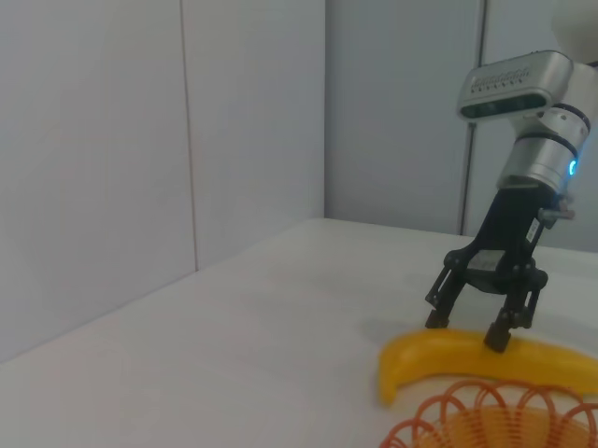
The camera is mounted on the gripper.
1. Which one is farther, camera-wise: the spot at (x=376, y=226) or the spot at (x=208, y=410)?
That's the spot at (x=376, y=226).
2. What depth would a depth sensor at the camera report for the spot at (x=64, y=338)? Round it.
Somewhere near 0.55 meters.
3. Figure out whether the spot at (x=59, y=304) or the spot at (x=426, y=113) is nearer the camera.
I'd say the spot at (x=59, y=304).
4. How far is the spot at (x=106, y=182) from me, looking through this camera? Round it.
The camera is 0.58 meters from the spot at (x=106, y=182).
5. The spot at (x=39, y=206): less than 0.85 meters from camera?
yes
